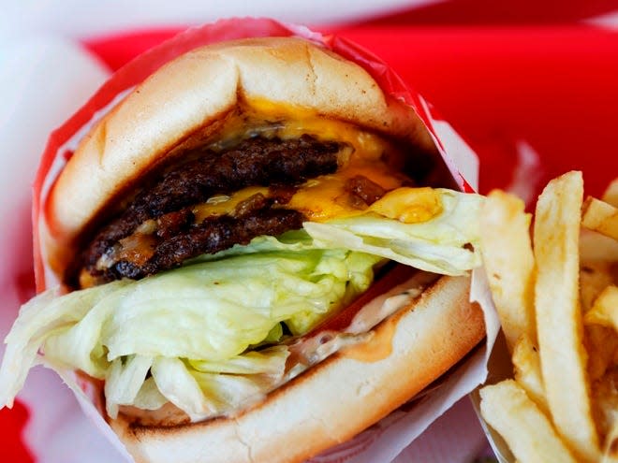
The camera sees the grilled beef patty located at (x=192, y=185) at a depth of 10.5 inches.
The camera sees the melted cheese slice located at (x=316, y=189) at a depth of 10.5 inches.
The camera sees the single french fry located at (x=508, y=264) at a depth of 9.3 inches.
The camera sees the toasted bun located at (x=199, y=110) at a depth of 10.3 inches.
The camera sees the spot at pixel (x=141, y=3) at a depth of 13.0 inches.
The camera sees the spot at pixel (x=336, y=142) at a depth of 10.7 inches.
